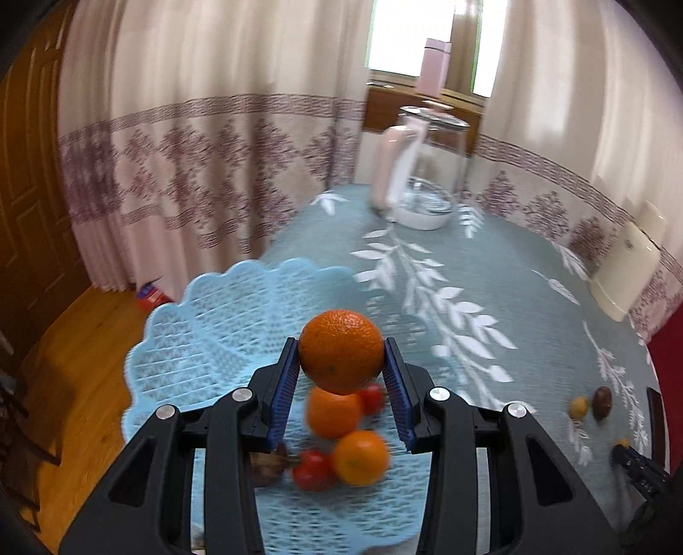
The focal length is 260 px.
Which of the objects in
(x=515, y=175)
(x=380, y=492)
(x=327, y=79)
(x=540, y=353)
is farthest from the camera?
(x=515, y=175)

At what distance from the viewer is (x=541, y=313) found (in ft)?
0.94

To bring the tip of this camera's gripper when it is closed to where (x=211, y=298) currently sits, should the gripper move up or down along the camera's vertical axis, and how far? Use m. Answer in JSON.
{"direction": "up", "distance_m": 0.020}

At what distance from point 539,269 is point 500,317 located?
0.20 meters

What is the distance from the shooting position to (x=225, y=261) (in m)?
0.81

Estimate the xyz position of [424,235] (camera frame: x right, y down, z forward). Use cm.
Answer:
(13.4, -7.0, 39.4)

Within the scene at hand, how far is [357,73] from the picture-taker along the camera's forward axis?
45.0 cm

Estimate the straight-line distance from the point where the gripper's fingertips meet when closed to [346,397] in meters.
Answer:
0.04

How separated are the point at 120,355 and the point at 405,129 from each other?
51.76 inches

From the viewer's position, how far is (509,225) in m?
0.48

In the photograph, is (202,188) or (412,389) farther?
(202,188)

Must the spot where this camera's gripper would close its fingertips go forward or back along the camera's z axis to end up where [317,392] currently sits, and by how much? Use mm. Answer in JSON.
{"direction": "forward", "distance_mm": 23}

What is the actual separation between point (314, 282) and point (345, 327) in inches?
4.67

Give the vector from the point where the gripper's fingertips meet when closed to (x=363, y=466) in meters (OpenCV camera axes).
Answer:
(0.014, 0.068, -0.014)

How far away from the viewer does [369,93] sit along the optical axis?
493 millimetres

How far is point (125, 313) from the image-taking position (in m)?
1.00

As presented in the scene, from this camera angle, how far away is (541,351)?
23.9 centimetres

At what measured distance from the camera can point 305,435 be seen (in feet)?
0.52

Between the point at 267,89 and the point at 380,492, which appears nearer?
the point at 380,492

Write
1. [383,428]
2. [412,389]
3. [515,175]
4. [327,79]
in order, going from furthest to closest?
1. [515,175]
2. [327,79]
3. [383,428]
4. [412,389]

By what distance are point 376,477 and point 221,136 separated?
0.76 metres

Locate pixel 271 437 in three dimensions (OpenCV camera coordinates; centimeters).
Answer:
(-1.9, 4.4, 6.3)

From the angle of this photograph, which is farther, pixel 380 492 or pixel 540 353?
pixel 540 353

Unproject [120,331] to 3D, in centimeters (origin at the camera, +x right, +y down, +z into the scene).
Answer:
(-105.3, 25.3, 92.5)

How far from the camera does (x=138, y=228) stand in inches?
33.53

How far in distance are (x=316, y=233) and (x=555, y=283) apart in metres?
0.41

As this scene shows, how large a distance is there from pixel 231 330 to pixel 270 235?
0.57m
